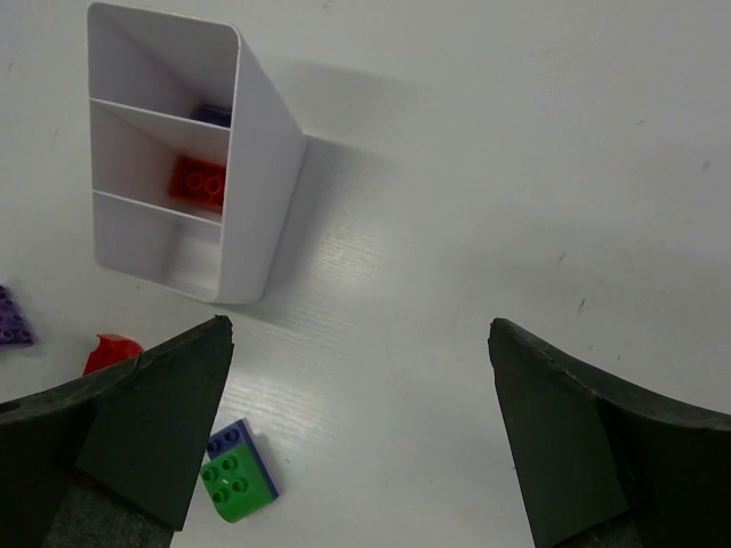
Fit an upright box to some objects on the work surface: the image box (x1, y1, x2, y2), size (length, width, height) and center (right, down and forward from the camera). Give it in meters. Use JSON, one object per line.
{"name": "white compartment box", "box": [88, 3, 306, 304], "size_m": [0.151, 0.099, 0.127], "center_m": [-0.115, -0.060, 0.301]}

